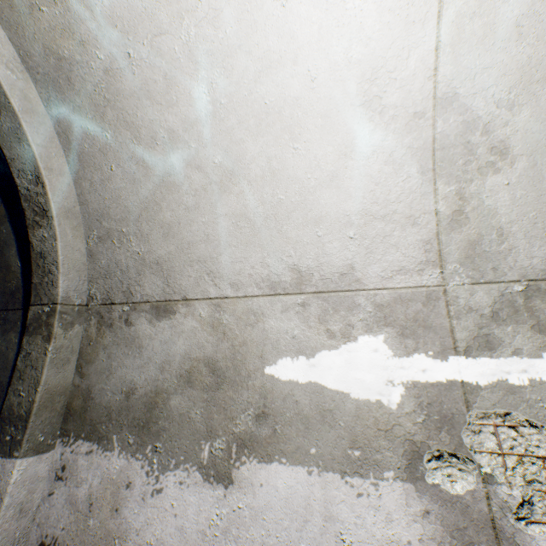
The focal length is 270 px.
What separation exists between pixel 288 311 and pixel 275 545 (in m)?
1.18

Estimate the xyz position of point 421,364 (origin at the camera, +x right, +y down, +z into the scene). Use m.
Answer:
(0.81, 0.50, 1.50)

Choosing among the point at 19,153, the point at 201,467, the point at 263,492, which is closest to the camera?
the point at 263,492

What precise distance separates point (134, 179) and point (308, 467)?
216 centimetres

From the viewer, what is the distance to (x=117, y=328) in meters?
2.02

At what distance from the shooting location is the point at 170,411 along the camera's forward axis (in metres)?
1.73

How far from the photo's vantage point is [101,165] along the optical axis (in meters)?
2.01

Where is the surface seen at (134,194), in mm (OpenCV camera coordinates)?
(-1023, -582, 2014)

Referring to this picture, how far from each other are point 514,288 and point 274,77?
182 centimetres

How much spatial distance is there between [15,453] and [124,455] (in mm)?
628

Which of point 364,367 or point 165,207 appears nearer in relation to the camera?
point 364,367

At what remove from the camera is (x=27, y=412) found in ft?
5.64

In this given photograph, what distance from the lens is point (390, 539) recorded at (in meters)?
1.28

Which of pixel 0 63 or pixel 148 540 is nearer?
pixel 148 540

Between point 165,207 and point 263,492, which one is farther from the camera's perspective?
point 165,207

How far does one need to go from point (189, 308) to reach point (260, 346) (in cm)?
58

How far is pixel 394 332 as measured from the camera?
1580 millimetres

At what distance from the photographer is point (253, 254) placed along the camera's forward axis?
73.2 inches

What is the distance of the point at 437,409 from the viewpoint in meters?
1.42

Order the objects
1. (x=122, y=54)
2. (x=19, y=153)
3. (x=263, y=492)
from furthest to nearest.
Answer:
(x=19, y=153), (x=122, y=54), (x=263, y=492)

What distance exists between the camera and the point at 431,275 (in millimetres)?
1603

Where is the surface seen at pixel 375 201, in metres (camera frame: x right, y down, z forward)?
(0.63, -0.44, 1.68)

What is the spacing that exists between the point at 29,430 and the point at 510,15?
3500 mm
